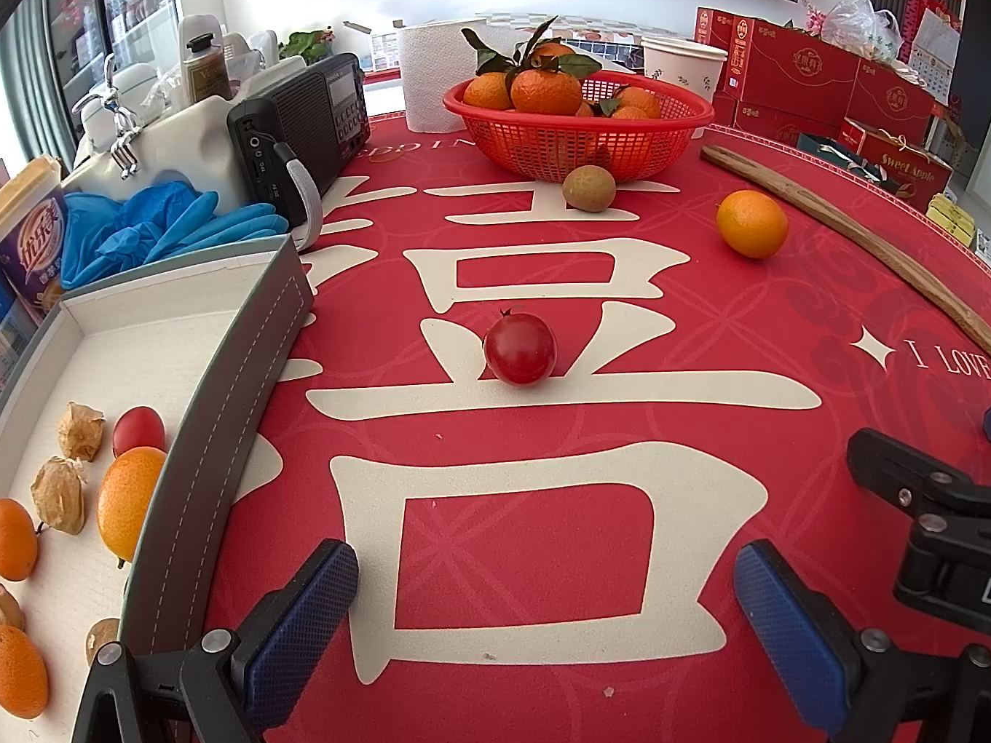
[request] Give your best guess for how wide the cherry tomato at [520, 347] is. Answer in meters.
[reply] About 0.022 m.
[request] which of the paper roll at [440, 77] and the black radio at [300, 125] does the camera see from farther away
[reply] The more distant is the paper roll.
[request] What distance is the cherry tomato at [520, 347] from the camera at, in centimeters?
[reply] Roughly 13.5 cm from the viewpoint.
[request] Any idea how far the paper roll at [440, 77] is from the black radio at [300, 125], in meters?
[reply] Around 0.138 m, point to point.
